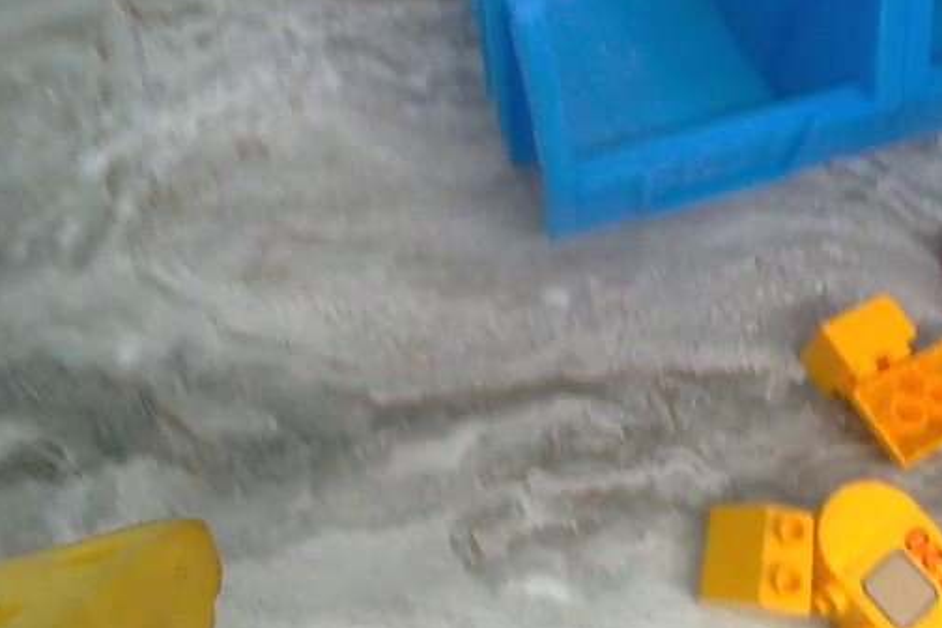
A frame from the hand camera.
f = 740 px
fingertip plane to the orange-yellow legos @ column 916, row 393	162 mm
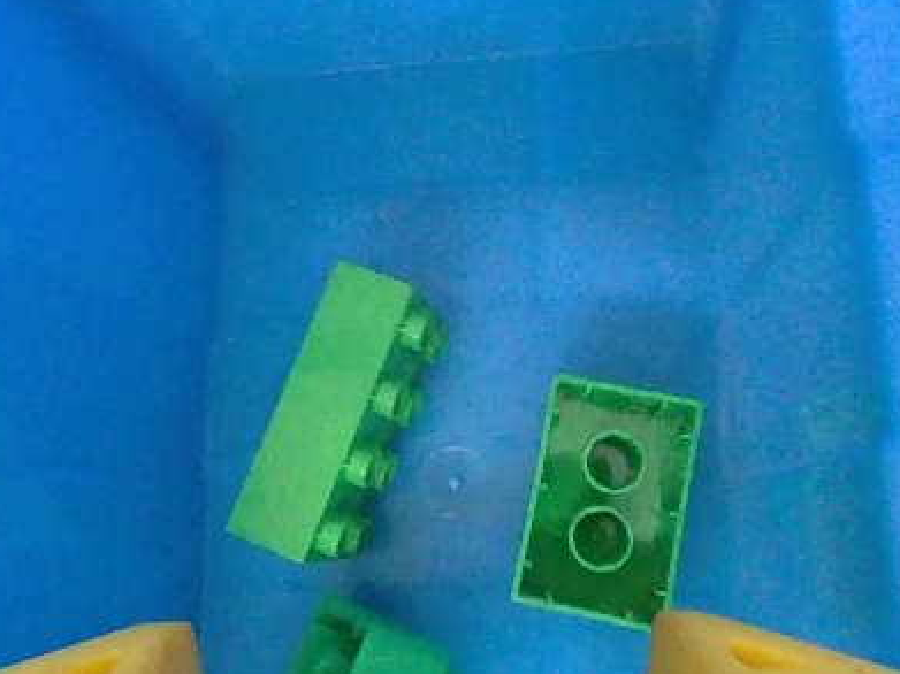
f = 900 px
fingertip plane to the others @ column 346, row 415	96 mm
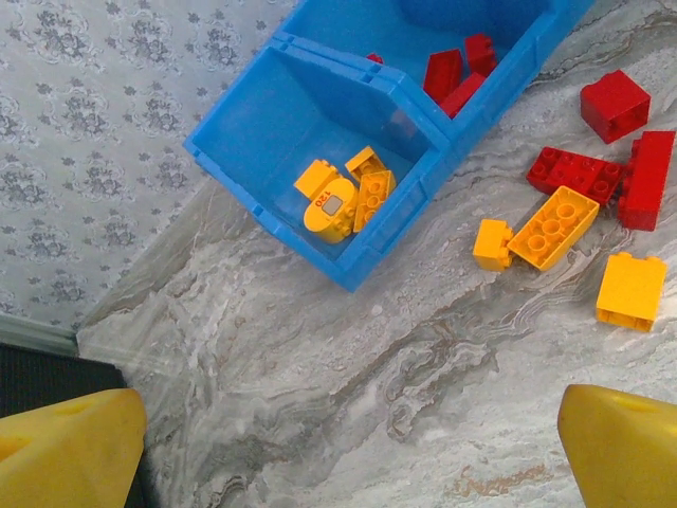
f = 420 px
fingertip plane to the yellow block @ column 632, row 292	158 mm
